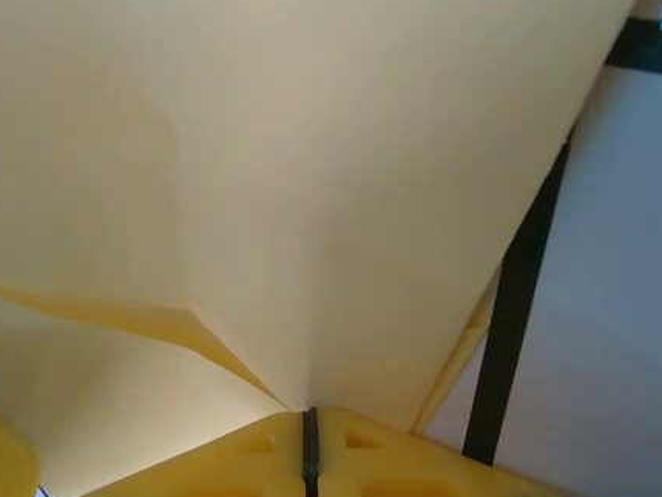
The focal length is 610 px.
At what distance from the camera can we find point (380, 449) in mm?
77

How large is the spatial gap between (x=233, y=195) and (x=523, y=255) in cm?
4.2

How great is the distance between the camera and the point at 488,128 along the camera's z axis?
0.06 meters

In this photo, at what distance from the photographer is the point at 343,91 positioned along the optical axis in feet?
0.23

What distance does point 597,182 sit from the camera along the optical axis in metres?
0.06

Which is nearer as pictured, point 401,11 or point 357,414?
point 401,11

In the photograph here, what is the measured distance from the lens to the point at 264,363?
9.6cm

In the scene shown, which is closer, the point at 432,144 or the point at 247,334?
the point at 432,144

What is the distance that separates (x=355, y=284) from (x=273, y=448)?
23 mm

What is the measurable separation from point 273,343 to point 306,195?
0.086 feet

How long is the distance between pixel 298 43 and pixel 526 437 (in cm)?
5.3

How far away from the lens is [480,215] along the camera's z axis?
6.5 centimetres

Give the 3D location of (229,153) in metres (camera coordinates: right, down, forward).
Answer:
(-0.015, -0.014, 0.086)

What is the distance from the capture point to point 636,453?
0.06 metres

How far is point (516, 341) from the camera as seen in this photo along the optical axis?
67 millimetres

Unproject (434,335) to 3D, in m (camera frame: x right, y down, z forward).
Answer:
(0.012, 0.010, 0.074)

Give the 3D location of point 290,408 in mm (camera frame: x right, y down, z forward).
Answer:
(-6, 25, 96)

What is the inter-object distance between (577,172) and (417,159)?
0.055ft

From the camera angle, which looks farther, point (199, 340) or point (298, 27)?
point (199, 340)

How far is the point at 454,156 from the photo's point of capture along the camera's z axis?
0.06 metres
